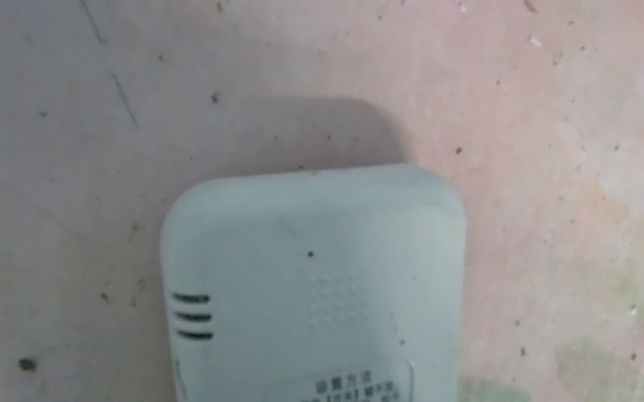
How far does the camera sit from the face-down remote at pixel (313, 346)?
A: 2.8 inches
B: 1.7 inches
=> A: 2.8 inches
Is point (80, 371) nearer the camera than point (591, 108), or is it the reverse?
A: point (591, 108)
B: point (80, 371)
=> B: point (80, 371)
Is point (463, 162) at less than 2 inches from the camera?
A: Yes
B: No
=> B: No
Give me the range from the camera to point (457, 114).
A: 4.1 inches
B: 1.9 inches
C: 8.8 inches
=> A: 4.1 inches
